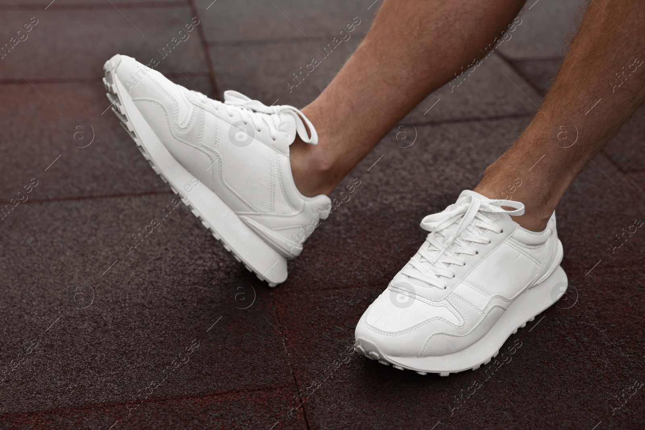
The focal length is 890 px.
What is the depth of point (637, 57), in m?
0.779
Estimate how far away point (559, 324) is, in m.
0.888
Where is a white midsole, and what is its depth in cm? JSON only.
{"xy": [206, 200], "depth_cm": 89.5}
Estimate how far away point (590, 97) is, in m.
0.806
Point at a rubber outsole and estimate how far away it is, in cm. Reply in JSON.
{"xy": [157, 170], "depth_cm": 88.7}
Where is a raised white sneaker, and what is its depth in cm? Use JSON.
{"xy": [223, 161], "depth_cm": 88.8}
